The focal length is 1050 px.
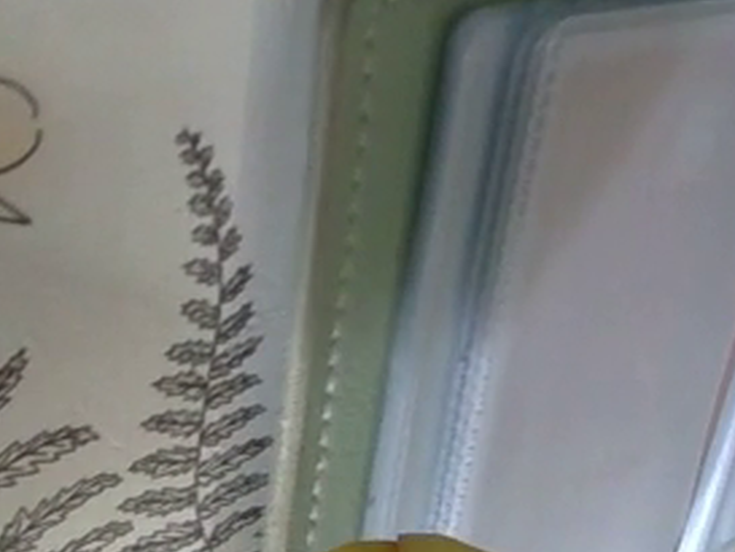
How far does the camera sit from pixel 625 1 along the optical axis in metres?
0.105

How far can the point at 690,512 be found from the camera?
0.160m

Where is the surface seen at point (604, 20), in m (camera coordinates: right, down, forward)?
(0.023, -0.025, 0.102)

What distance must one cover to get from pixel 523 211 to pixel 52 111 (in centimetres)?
5.0

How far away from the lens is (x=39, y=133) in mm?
74

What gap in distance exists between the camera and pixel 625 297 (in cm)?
12.4

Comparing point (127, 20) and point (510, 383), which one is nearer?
point (127, 20)

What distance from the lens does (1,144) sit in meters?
0.073

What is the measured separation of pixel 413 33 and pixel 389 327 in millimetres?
30

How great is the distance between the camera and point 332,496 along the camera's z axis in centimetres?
11.2

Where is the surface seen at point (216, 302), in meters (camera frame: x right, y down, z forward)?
(-0.013, 0.002, 0.092)

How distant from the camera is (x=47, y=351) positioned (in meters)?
0.083

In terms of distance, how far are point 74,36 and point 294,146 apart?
2.3cm

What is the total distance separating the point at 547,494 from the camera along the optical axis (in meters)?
0.130

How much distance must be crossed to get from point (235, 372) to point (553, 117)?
3.9 cm

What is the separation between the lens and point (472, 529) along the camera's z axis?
0.404 ft

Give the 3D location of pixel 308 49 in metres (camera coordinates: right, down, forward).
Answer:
(-0.005, -0.019, 0.086)

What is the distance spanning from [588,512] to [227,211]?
75 millimetres

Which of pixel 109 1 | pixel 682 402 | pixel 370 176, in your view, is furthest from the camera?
pixel 682 402

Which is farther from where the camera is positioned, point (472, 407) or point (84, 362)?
point (472, 407)

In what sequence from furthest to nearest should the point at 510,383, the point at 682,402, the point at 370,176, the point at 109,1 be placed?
the point at 682,402 → the point at 510,383 → the point at 370,176 → the point at 109,1

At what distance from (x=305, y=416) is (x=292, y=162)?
28mm
